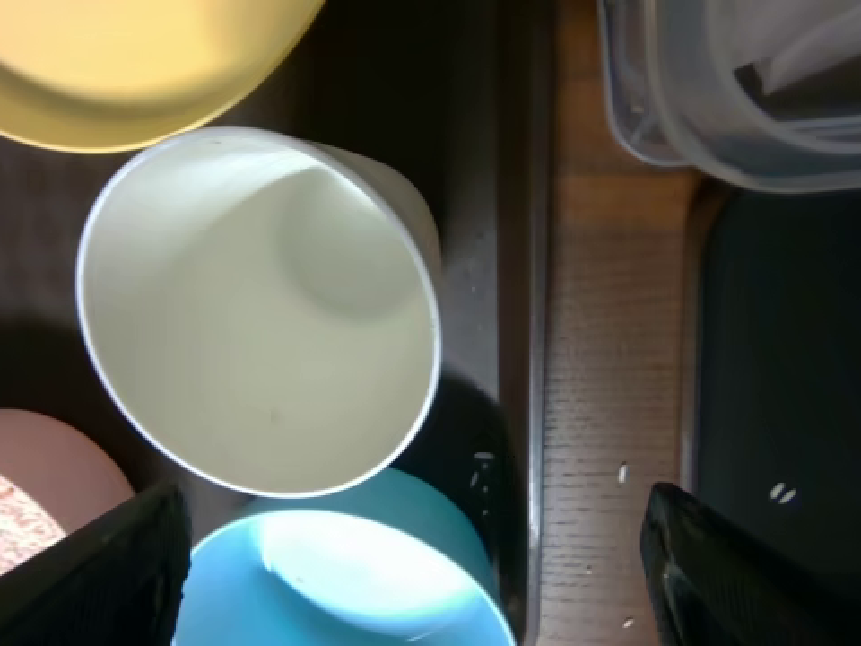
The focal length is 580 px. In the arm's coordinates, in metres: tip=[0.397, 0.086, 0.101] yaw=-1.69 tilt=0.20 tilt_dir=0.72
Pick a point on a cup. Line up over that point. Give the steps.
Cup: at (262, 305)
Where the gripper would land: (458, 332)
Offset right in the image ≈ -0.059 m
Offset up in the image ≈ 0.013 m
Image right, in the arm's axes = (cos(yaw), sin(yaw)) = (cos(-1.69), sin(-1.69)) = (-0.119, -0.993)
Image up, in the arm's axes = (-sin(yaw), cos(yaw)) = (0.993, -0.119)
Move = offset right × image right + offset up × image up = -0.059 × (-0.119, -0.993) + 0.013 × (0.993, -0.119) = (0.020, 0.057) m
Target = tip + move = (0.397, 0.086) + (0.020, 0.057) = (0.417, 0.143) m
Length of the move = √(0.020² + 0.057²) = 0.060 m
Already lined up (within 0.02 m)? 0.060 ≥ 0.02, so no
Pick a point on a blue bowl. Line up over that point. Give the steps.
Blue bowl: at (345, 584)
Where the gripper would land: (458, 332)
Offset right in the image ≈ -0.044 m
Offset up in the image ≈ -0.112 m
Image right, in the arm's axes = (cos(yaw), sin(yaw)) = (cos(-1.69), sin(-1.69)) = (-0.119, -0.993)
Image up, in the arm's axes = (-sin(yaw), cos(yaw)) = (0.993, -0.119)
Move = offset right × image right + offset up × image up = -0.044 × (-0.119, -0.993) + (-0.112) × (0.993, -0.119) = (-0.106, 0.057) m
Target = tip + move = (0.397, 0.086) + (-0.106, 0.057) = (0.291, 0.143) m
Length of the move = √((-0.106)² + 0.057²) = 0.120 m
Already lined up (within 0.02 m)? 0.120 ≥ 0.02, so no
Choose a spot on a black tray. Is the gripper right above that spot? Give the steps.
Black tray: at (845, 361)
Where the gripper would land: (458, 332)
Offset right in the image ≈ 0.120 m
Offset up in the image ≈ -0.003 m
Image right, in the arm's axes = (cos(yaw), sin(yaw)) = (cos(-1.69), sin(-1.69)) = (-0.119, -0.993)
Image up, in the arm's axes = (-sin(yaw), cos(yaw)) = (0.993, -0.119)
Move = offset right × image right + offset up × image up = 0.120 × (-0.119, -0.993) + (-0.003) × (0.993, -0.119) = (-0.017, -0.119) m
Target = tip + move = (0.397, 0.086) + (-0.017, -0.119) = (0.380, -0.033) m
Length of the move = √((-0.017)² + (-0.119)²) = 0.120 m
Lined up (within 0.02 m)? 0.120 ≥ 0.02, so no
